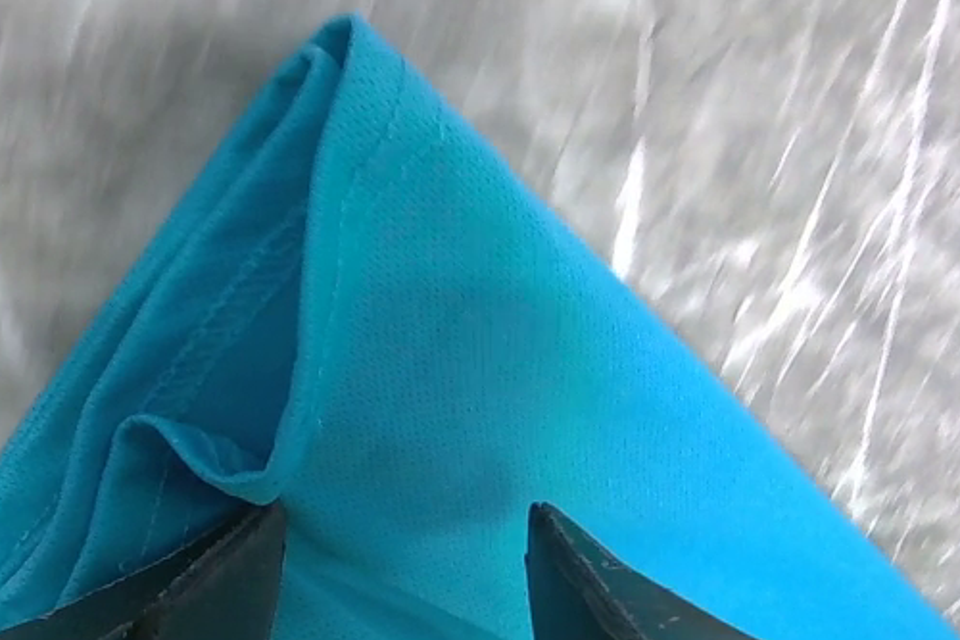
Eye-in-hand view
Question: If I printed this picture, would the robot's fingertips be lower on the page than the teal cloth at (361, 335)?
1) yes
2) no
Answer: 1) yes

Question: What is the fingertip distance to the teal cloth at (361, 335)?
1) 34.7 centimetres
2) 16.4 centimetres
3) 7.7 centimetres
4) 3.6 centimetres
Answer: 4) 3.6 centimetres

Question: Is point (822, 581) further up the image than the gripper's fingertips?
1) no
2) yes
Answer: 1) no

